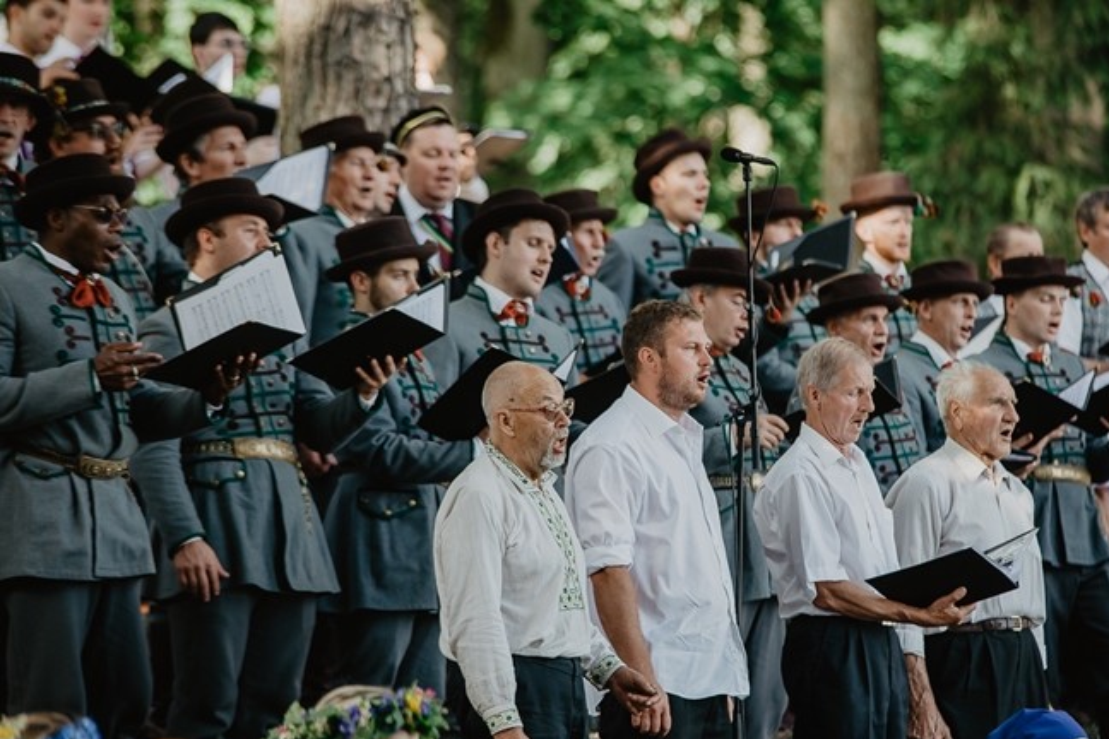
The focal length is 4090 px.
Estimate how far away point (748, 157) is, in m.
12.40
